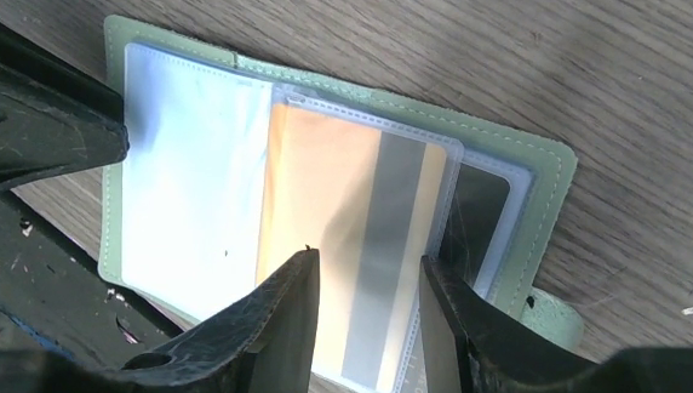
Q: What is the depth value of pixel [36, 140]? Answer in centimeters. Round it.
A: 16 cm
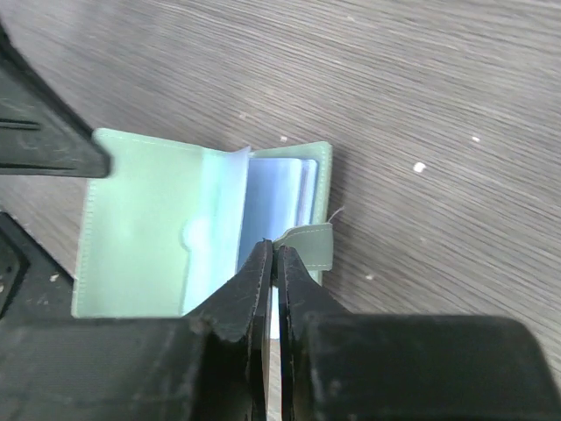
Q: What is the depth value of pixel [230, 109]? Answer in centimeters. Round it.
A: 25 cm
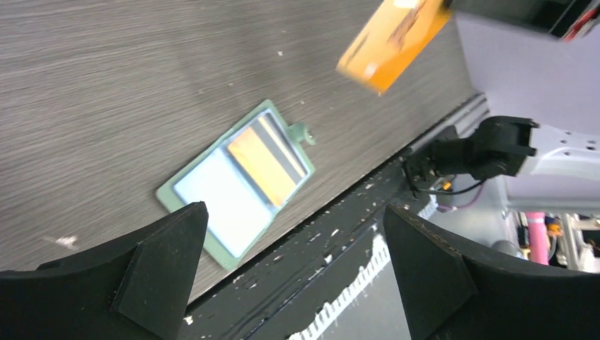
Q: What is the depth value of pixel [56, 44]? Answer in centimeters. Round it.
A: 23 cm
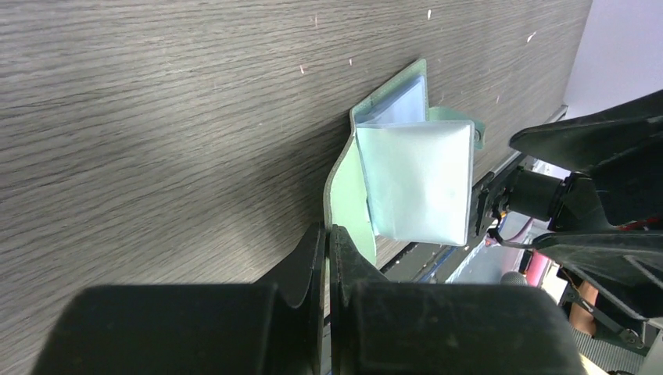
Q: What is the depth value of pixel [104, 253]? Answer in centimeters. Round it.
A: 12 cm
